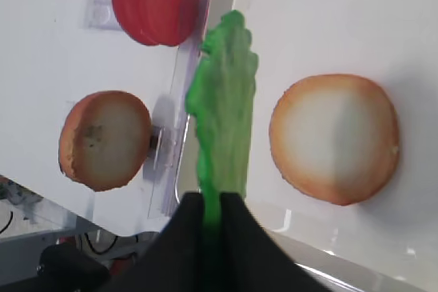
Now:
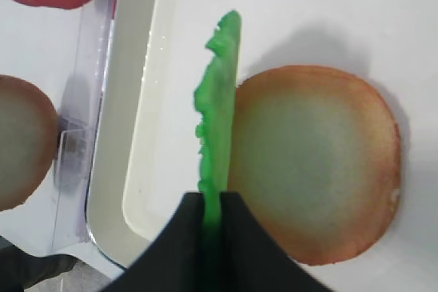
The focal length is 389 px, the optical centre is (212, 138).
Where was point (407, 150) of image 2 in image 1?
[402, 124]
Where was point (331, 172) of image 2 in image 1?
[352, 139]
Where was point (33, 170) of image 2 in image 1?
[134, 161]
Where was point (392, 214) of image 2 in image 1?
[394, 163]
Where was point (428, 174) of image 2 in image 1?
[417, 138]
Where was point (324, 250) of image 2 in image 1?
[349, 193]
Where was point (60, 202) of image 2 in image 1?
[150, 188]
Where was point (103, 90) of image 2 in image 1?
hidden
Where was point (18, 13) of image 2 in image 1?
[122, 54]
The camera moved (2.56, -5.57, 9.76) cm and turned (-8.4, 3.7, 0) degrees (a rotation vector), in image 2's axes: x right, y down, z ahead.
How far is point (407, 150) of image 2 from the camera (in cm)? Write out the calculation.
Match in image 1: (402, 124)
Lens distortion: small
With the camera's turn undone = (402, 124) rotated by (8.4, -3.7, 0) degrees = (374, 67)
Disparity in y = 67 − 150 = -83 px
Pixels from centre = 67 − 138 = -71 px
Depth = (focal length × move down − pixels from centre × move ahead) / disparity = (389 × (-5.57) − (-71) × 9.76) / (-83) = (-2166.73 − (-692.96)) / (-83) = -1473.77 / (-83) = 17.8 cm
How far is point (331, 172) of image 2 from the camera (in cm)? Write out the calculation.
Match in image 1: (352, 139)
Lens distortion: small
With the camera's turn undone = (352, 139) rotated by (8.4, -3.7, 0) degrees = (325, 82)
Disparity in y = 82 − 172 = -90 px
Pixels from centre = 82 − 138 = -56 px
Depth = (focal length × move down − pixels from centre × move ahead) / disparity = (389 × (-5.57) − (-56) × 9.76) / (-90) = (-2166.73 − (-546.56)) / (-90) = -1620.17 / (-90) = 18.0 cm
